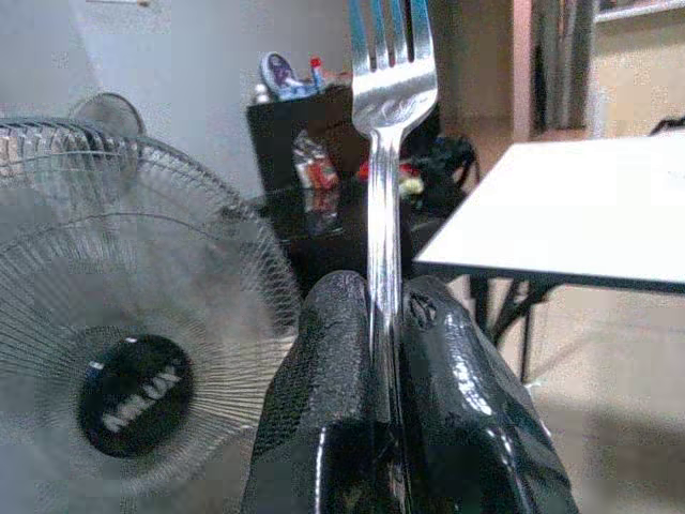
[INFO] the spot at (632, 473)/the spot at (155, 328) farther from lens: The spot at (632, 473).
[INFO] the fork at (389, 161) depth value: 0.115 metres.
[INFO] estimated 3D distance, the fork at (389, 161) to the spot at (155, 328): 0.301 metres.
